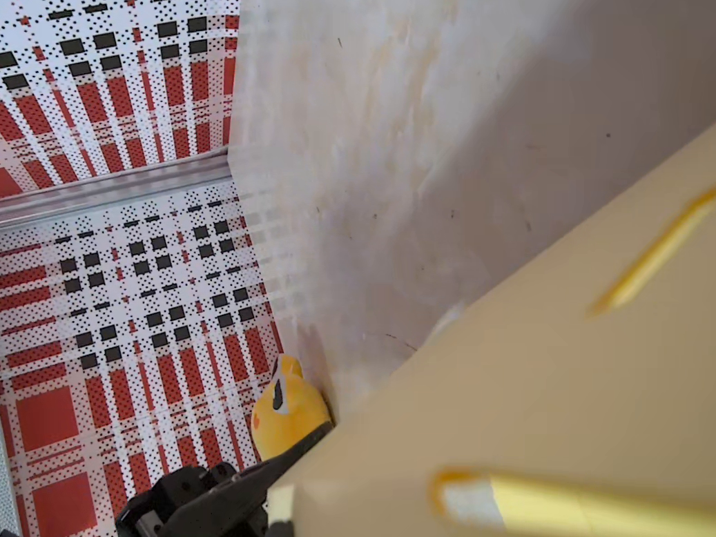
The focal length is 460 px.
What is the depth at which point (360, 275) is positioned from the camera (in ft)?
1.068

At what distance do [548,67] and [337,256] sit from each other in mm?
224

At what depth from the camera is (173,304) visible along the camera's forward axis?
680 millimetres

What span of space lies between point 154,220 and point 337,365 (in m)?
0.443

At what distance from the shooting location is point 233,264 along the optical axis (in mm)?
726

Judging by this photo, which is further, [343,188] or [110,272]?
[110,272]

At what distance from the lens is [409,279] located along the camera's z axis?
0.265 meters

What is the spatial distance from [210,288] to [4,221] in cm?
30.9

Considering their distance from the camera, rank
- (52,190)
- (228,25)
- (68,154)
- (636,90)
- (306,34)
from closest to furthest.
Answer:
(636,90) → (306,34) → (228,25) → (68,154) → (52,190)

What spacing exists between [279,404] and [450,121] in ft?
1.042

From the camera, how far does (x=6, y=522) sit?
0.500 m

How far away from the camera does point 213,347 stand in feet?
2.231

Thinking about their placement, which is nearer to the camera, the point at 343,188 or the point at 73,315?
the point at 343,188

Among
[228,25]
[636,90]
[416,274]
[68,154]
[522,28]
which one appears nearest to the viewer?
[636,90]

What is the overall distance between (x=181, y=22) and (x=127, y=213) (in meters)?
0.313

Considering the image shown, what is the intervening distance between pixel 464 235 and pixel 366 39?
0.111 meters

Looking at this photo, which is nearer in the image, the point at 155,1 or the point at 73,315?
the point at 155,1

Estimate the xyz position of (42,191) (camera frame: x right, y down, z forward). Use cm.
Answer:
(-47.3, -10.8, 63.8)

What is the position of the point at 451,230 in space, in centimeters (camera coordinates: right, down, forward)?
(4.0, -1.5, 21.8)

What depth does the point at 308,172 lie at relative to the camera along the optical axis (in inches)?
14.84

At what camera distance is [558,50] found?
150mm

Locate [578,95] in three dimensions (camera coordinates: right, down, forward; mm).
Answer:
(62, -46, 147)

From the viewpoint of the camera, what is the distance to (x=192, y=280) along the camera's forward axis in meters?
0.698
